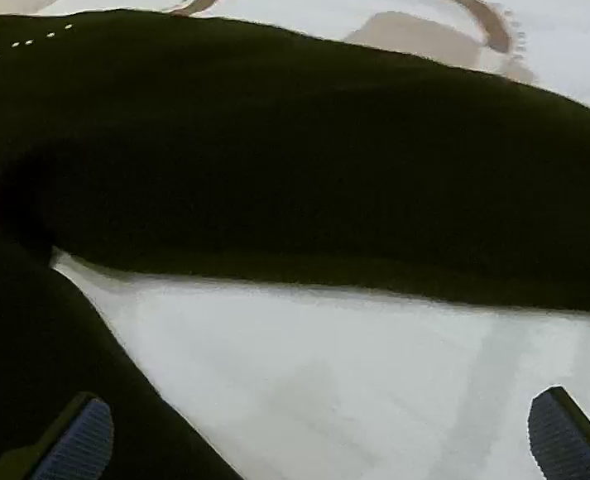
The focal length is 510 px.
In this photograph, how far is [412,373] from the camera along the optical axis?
0.654 feet

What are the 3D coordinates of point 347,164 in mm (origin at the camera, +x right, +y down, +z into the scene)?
(24, -35, 232)

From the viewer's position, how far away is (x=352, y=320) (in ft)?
0.701

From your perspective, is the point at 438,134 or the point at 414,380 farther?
the point at 438,134

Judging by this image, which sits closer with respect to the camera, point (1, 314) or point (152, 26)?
point (1, 314)

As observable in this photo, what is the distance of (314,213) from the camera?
0.225 m

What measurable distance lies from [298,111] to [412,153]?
59mm

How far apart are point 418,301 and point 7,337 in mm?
180

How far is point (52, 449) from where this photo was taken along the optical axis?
83mm

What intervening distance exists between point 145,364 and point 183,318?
2.6 cm

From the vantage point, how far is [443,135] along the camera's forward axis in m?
0.244

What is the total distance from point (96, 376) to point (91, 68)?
21.2 cm

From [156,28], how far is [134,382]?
247 mm

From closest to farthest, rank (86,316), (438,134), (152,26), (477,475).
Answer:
1. (477,475)
2. (86,316)
3. (438,134)
4. (152,26)

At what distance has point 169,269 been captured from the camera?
22.3cm

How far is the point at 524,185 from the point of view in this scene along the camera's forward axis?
23.3 cm

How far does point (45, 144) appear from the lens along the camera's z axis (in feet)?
0.724

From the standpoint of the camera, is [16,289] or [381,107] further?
[381,107]

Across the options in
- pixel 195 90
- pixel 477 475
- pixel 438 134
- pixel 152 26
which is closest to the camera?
pixel 477 475

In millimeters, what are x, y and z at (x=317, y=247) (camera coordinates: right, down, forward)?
(10, 3, 224)

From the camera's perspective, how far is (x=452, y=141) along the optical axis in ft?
0.795

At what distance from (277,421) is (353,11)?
0.304m

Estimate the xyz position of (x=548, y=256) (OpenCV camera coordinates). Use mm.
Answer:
(119, 7, 220)
